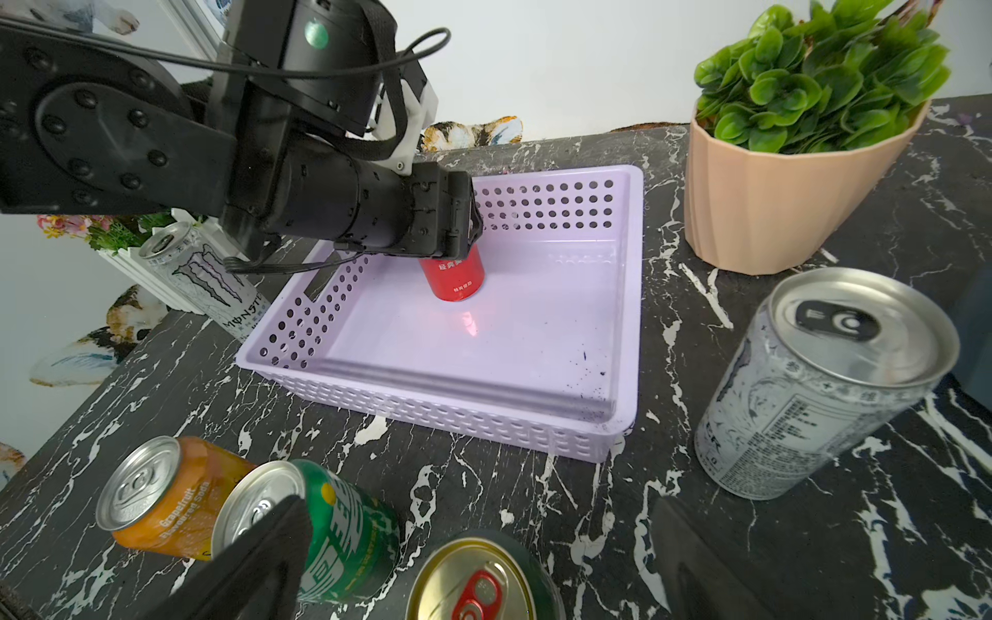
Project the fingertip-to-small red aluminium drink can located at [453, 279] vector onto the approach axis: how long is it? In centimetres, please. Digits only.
28.7
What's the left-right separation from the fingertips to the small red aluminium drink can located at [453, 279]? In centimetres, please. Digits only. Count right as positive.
-3.3
